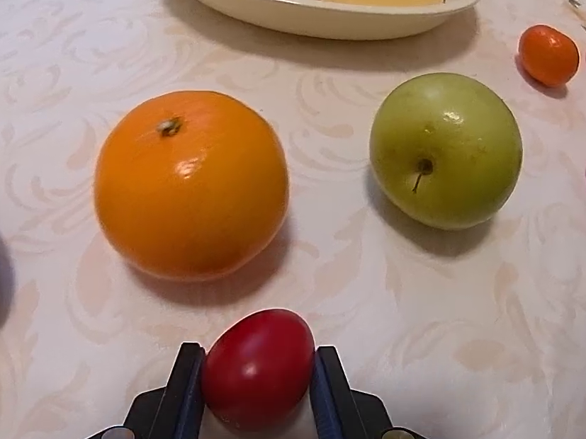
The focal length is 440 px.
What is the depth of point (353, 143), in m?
0.169
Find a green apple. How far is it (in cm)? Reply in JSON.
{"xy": [445, 144], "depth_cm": 11.8}
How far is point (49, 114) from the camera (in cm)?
17.2
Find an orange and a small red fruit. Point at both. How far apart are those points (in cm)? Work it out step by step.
Orange: at (193, 182), depth ≈ 10.6 cm
Small red fruit: at (256, 370), depth ≈ 9.9 cm
Difference across the image ≈ 4.7 cm
Depth difference = 10.6 − 9.9 = 0.7 cm
Total distance = √(difference across the image² + depth difference²) = √(4.7² + 0.7²) = 4.8 cm
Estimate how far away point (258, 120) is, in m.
0.121
